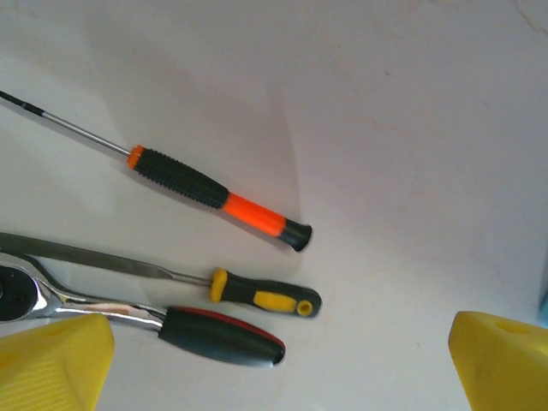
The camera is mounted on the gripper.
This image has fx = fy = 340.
Measured from the camera, the spot at (96, 261) is six inches away.
Checking the spot at (407, 196) against the orange-black screwdriver at (214, 193), the farther from the camera turns out to be the spot at (407, 196).
As for the black-red handled ratchet wrench at (219, 336) and the spot at (491, 110), the farther away is the spot at (491, 110).
In the depth comparison of the spot at (270, 42) and the spot at (72, 382), the closer one is the spot at (72, 382).
The distance of the orange-black screwdriver at (214, 193) from the spot at (85, 309) is about three inches.
The z-distance from the camera to the spot at (85, 309) is six inches.
The camera is separated from the spot at (86, 217) by six inches.
